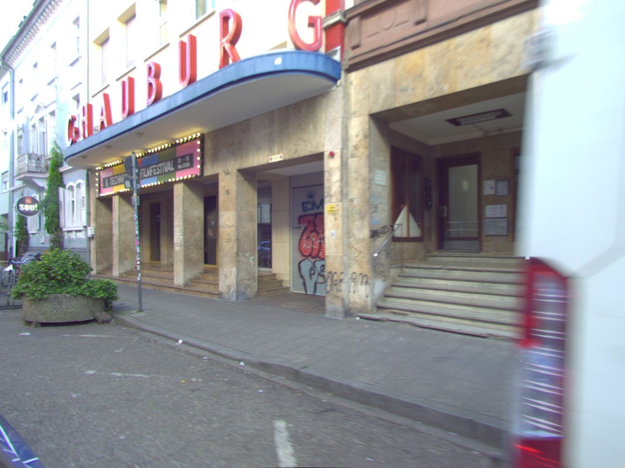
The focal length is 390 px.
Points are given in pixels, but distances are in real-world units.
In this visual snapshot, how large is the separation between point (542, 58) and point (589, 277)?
442 cm

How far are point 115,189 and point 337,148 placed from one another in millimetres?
9492

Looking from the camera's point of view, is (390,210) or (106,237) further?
(106,237)

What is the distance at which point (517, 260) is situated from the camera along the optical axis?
25.2 ft

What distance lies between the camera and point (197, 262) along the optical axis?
10619mm

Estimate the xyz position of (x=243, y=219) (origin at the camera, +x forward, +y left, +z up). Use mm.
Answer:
(8902, 1591, 322)

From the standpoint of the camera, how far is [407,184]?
8.60 metres

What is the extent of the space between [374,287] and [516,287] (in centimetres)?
217

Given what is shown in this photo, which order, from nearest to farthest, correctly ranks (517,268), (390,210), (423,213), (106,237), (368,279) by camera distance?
1. (368,279)
2. (390,210)
3. (517,268)
4. (423,213)
5. (106,237)

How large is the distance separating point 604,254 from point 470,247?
372 cm

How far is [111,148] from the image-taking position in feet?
36.8

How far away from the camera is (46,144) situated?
18.7 m

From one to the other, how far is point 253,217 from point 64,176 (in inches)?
494

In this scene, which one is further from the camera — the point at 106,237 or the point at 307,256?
the point at 106,237

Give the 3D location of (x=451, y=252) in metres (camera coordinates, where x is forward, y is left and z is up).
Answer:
(8.74, -3.10, -0.41)

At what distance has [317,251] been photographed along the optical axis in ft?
31.1

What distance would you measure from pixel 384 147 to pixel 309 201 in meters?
3.14

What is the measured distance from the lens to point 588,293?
465 cm

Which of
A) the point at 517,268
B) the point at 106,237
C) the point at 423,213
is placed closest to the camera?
the point at 517,268

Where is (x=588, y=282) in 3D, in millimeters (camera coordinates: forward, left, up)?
(4653, -3272, -556)

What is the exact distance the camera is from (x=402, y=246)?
796cm

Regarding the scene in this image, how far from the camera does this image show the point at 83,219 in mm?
15089

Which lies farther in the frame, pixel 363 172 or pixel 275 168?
pixel 275 168
